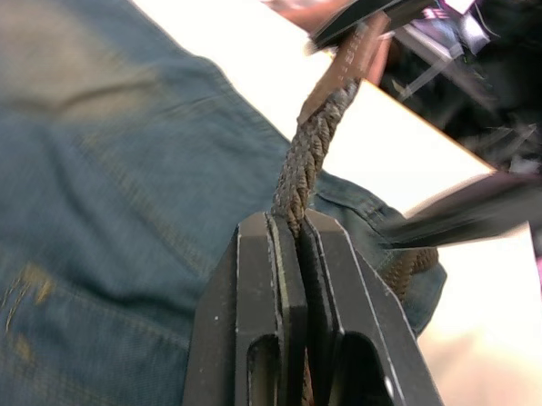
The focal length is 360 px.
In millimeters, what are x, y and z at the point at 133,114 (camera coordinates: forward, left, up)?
(274, 106, 68)

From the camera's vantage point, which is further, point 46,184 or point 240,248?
point 46,184

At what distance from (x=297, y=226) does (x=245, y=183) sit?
201 mm

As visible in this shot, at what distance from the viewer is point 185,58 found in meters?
0.352

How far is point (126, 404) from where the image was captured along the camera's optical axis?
14.5 centimetres

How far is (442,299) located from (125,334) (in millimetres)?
237

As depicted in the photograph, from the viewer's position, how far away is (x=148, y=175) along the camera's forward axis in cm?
24.2

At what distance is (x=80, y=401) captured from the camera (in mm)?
140

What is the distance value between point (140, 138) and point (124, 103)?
0.040 meters

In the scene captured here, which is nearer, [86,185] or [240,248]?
[240,248]

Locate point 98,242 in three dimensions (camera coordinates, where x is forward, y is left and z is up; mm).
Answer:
(190, 92, -21)

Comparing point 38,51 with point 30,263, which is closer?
point 30,263

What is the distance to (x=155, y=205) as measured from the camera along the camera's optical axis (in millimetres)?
227

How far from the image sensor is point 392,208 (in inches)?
12.56

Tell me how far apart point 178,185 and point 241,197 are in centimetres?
4.6

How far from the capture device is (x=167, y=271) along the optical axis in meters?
0.195

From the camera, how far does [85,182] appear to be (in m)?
0.212

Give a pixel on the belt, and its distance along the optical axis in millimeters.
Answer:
[310,153], 86 millimeters
